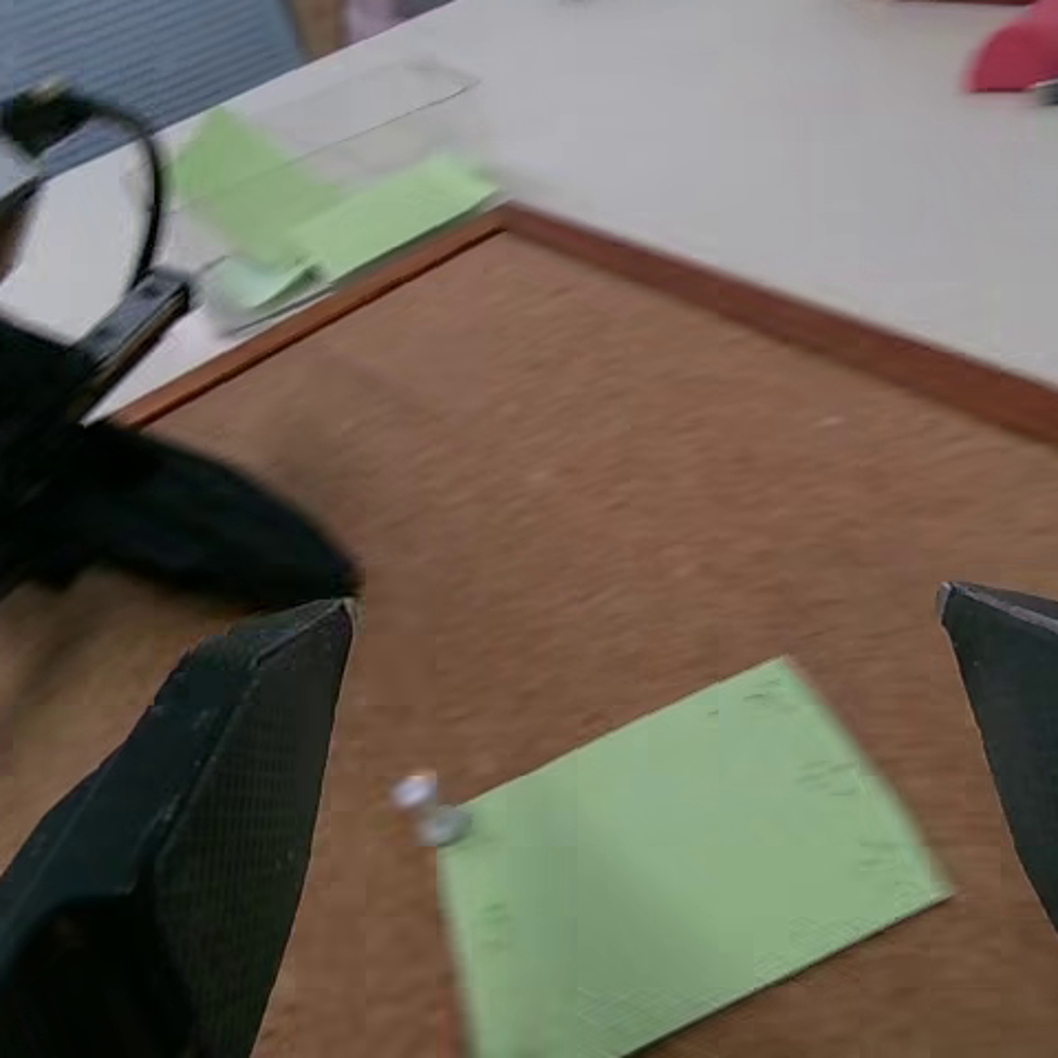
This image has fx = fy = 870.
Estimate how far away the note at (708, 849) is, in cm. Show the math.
Actual size: about 7.6 cm
Opposite edges: (462, 970), (874, 769)
Size in the image = sqrt((874 - 462)^2 + (970 - 769)^2) = 458 px
Distance = focal length * actual size / size in the image = 870 * 7.6 / 458 = 14.4 cm
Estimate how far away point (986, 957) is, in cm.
12.3
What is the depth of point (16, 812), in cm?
18.4
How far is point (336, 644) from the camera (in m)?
0.10
